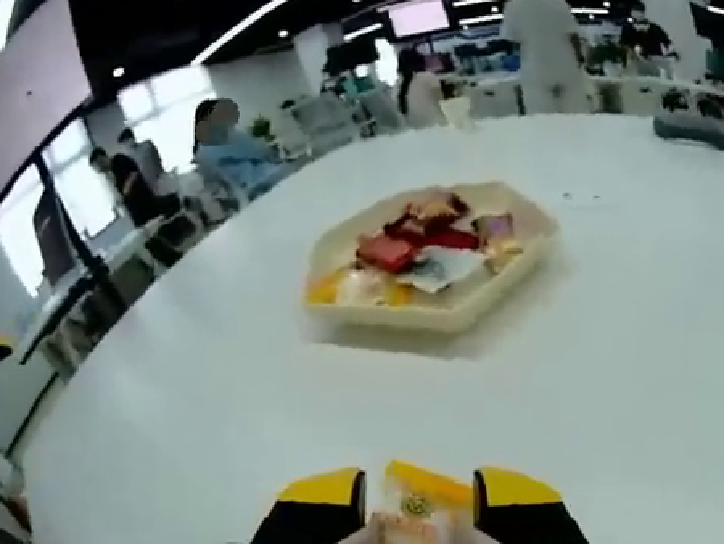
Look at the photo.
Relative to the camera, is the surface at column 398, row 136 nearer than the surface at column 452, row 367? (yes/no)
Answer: No.
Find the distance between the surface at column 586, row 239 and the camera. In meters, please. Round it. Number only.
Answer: 0.24
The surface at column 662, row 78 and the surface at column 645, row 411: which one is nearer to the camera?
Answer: surface at column 645, row 411
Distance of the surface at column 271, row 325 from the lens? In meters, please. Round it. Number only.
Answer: 0.29
